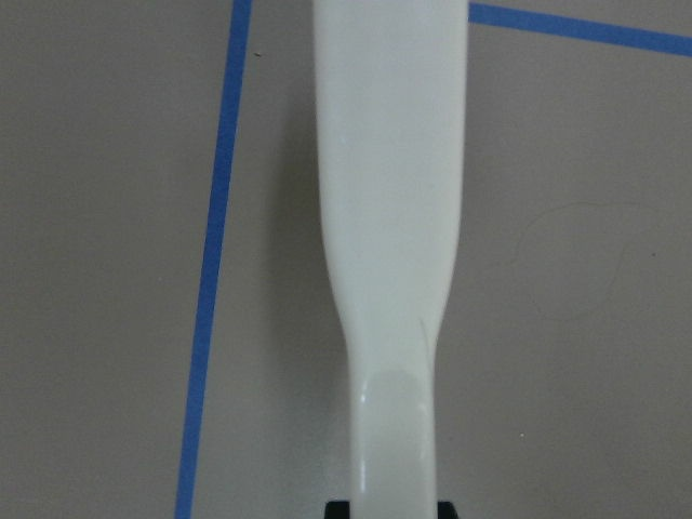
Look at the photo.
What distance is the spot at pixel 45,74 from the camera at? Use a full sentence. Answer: Along the camera's viewing axis, the spot at pixel 45,74 is 27.2 cm out.
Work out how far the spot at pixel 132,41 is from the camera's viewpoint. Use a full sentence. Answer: The distance between the camera and the spot at pixel 132,41 comes out to 27.0 cm.
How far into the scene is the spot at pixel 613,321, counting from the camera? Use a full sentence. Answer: From where the picture was taken, the spot at pixel 613,321 is about 29.9 cm away.
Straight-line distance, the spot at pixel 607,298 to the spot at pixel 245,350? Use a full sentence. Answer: The real-world distance between the spot at pixel 607,298 and the spot at pixel 245,350 is approximately 21.6 cm.
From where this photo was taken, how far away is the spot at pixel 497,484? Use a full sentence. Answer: The distance between the camera and the spot at pixel 497,484 comes out to 31.1 cm.
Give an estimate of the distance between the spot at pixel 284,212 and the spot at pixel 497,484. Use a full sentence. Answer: The 3D distance between the spot at pixel 284,212 and the spot at pixel 497,484 comes to 21.3 cm.
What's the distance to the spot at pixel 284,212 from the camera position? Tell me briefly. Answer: The depth of the spot at pixel 284,212 is 28.5 cm.
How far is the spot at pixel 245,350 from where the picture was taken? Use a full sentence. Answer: The camera sees the spot at pixel 245,350 at a depth of 29.6 cm.
